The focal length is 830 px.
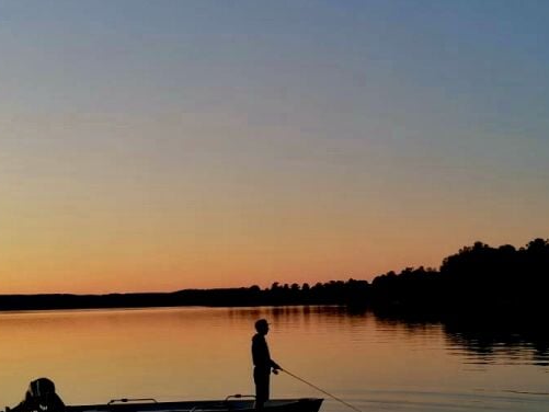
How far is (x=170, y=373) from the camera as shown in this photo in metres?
63.0

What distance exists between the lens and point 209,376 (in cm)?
5970

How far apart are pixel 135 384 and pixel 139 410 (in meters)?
27.6

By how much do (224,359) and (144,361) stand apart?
7.46 metres

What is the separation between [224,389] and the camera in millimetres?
50966

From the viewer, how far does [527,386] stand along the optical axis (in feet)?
145

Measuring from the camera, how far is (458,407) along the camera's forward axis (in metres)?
37.3

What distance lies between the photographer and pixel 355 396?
44.3m

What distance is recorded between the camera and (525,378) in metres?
48.1

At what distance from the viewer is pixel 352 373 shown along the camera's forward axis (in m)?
57.5

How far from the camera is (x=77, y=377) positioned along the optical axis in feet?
206

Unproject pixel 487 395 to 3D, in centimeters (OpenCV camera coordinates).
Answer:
(1066, 953, 4112)

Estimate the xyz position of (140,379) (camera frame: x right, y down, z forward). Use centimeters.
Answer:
(-964, 1259, 5915)

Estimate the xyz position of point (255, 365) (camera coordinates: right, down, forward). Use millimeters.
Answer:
(-625, 5365, 27484)
